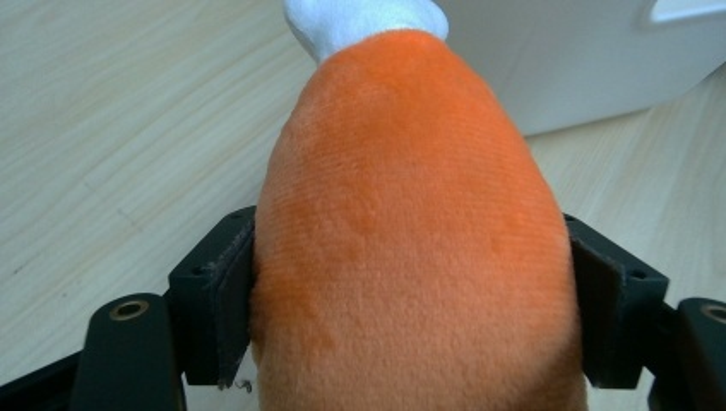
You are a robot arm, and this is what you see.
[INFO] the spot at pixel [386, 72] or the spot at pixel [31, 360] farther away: The spot at pixel [31, 360].
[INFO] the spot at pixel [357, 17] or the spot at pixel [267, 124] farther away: The spot at pixel [267, 124].
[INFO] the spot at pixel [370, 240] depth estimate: 6.2 cm.
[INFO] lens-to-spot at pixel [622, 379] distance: 6.9 cm.
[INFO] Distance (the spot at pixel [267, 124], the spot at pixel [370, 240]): 17.6 cm.
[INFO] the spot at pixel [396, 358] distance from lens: 5.7 cm.
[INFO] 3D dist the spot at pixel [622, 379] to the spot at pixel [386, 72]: 7.3 cm.
